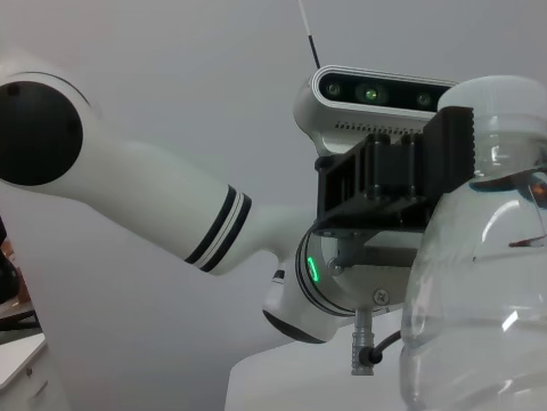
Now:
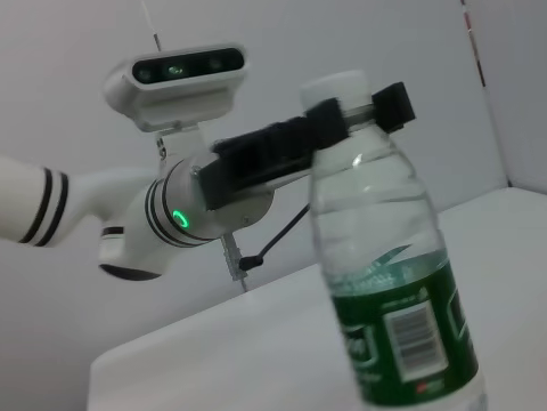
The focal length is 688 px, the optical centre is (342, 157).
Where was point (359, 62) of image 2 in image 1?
[524, 74]
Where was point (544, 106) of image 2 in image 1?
out of view
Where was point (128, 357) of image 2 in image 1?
[262, 367]
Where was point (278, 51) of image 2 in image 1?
[435, 60]
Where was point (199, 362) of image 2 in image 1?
[331, 385]
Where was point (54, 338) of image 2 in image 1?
[194, 337]
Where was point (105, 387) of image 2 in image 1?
[237, 397]
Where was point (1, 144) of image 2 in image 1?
[158, 143]
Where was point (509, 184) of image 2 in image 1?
out of view
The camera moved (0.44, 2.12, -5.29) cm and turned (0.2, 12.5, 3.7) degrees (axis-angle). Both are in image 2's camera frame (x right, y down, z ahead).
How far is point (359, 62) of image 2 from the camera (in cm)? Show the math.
Same point in image 1: (524, 74)
Lens distortion: small
Corrected for the turn = (524, 74) rotated by (-0.2, -12.5, -3.7) degrees = (364, 73)
Parallax in y = 73 - 62 = 11 px
Pixels from centre = 73 - 157 = -84 px
Depth = (focal length * move down - pixels from centre * move ahead) / parallax = (688 * 2.12 - (-84) * (-5.29)) / 11 = (1458.56 - 444.36) / 11 = 1014.2 / 11 = 92.2 cm
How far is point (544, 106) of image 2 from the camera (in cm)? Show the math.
Same point in image 1: out of view, so can't triangulate
Estimated depth: about 86.0 cm
